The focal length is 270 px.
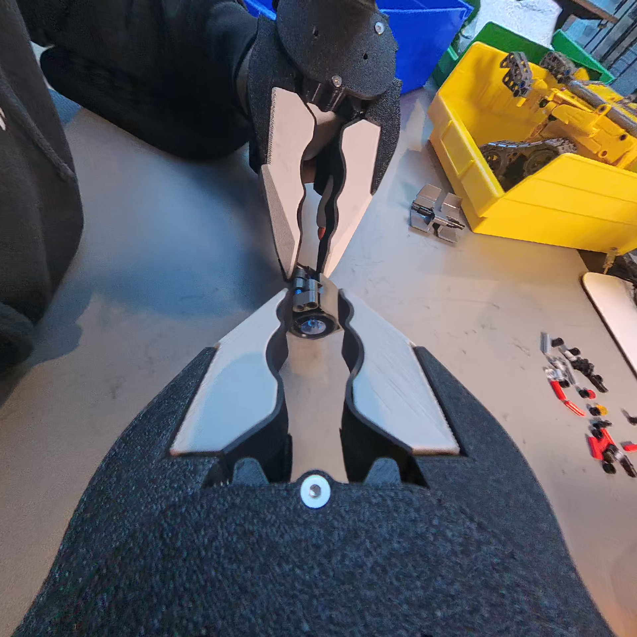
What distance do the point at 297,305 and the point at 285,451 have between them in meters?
0.086

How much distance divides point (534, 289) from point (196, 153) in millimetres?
372

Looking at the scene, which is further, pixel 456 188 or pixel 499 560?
pixel 456 188

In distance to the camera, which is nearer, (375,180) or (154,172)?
(375,180)

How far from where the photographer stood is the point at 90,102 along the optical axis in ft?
0.760

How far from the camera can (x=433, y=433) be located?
0.218 feet

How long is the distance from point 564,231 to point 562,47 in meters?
0.550

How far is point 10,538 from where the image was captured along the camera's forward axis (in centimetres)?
11.3

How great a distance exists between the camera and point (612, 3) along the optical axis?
11.158 feet

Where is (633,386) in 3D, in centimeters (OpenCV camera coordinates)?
(31.2, 6.7, 26.5)

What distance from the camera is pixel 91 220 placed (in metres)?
0.191

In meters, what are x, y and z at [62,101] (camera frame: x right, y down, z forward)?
(-0.226, -0.192, 0.236)

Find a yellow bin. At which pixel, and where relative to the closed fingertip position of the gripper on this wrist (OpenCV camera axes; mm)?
(551, 213), offset (251, -98, 135)

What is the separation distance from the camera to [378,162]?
0.166 metres

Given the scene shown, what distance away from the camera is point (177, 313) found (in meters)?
0.177

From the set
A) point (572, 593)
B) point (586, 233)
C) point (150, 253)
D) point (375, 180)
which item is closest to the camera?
point (572, 593)

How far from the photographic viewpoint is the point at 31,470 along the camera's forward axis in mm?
125

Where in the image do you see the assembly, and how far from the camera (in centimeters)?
(307, 296), 14.7 centimeters

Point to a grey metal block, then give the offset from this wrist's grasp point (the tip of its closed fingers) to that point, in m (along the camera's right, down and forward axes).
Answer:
(436,213), offset (0.127, -0.099, 0.136)

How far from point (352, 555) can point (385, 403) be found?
3.6cm
